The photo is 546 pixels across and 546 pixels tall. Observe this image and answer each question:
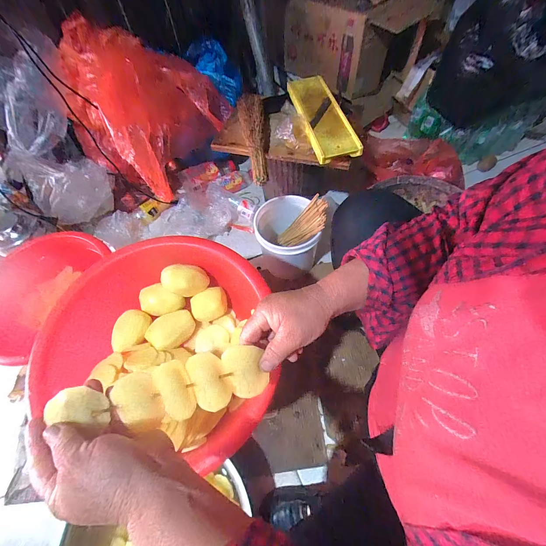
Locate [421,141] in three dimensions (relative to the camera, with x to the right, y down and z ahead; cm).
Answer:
(49.0, -43.3, 87.5)

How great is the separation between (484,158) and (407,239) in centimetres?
92.5

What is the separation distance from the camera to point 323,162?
0.61 m

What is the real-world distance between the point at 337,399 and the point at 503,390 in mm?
531

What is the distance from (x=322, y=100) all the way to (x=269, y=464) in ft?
2.93

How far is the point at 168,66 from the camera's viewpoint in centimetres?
75.8

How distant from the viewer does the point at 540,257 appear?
0.538 ft

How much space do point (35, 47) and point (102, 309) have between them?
702 millimetres

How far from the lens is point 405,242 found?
31.5 centimetres

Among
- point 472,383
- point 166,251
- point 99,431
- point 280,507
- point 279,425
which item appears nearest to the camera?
point 472,383

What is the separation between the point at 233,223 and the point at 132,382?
694 mm

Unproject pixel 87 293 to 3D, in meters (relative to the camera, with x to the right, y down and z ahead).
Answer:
(-0.310, 0.034, 0.445)

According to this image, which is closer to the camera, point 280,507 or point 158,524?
point 158,524

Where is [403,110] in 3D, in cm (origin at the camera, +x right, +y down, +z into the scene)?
(52.4, -65.3, 106.9)

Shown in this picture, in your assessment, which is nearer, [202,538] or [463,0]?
[202,538]

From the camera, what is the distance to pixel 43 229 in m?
0.74

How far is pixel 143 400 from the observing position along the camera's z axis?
272mm

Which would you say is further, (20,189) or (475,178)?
(475,178)

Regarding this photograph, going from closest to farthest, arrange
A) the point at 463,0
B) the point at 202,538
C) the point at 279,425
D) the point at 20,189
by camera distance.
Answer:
the point at 202,538, the point at 279,425, the point at 20,189, the point at 463,0

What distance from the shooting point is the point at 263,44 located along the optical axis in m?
0.84

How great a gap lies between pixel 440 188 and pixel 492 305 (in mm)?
765

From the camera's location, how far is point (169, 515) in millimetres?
200

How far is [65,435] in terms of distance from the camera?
0.766 feet
